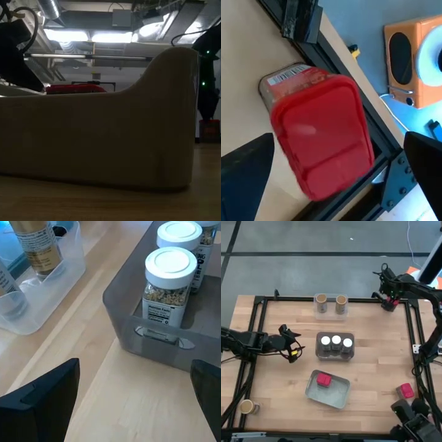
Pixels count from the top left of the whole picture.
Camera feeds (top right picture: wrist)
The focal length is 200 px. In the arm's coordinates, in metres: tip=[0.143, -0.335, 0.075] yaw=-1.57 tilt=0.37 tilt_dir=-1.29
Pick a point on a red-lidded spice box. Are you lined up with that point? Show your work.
Red-lidded spice box: pixel (318, 132)
Spot straight below the gripper: (337, 144)
Error right in the picture ≈ -0.011 m
Error up in the picture ≈ 0.009 m
Picture right, in the arm's axes = (cos(yaw), sin(yaw)) = (cos(-1.57), sin(-1.57)) = (0.001, -1.000)
Picture up, in the arm's axes = (-sin(yaw), cos(yaw)) = (1.000, 0.001)
Move = error right · picture right + error up · picture up = -0.011 · (0.001, -1.000) + 0.009 · (1.000, 0.001) = (0.009, 0.011) m
Goal = tip + move = (0.143, -0.335) + (0.009, 0.011) = (0.152, -0.324) m
Length of the move = √(0.009² + 0.011²) = 0.014 m
Lined up (within 0.02 m)? 0.014 < 0.02, so yes
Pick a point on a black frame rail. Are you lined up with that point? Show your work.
Black frame rail: pixel (329, 59)
Spot straight below the gripper: (337, 144)
Error right in the picture ≈ 0.021 m (measured parallel to the ground, though from here the point appears left of the landing spot)
Error up in the picture ≈ 0.044 m
Picture right, in the arm's axes = (cos(yaw), sin(yaw)) = (cos(-1.57), sin(-1.57)) = (0.001, -1.000)
Picture up, in the arm's axes = (-sin(yaw), cos(yaw)) = (1.000, 0.001)
Move = error right · picture right + error up · picture up = 0.021 · (0.001, -1.000) + 0.044 · (1.000, 0.001) = (0.044, -0.021) m
Goal = tip + move = (0.143, -0.335) + (0.044, -0.021) = (0.187, -0.356) m
Length of the move = √(0.044² + (-0.021)²) = 0.049 m
Lined up (within 0.02 m)? 0.049 ≥ 0.02, so no
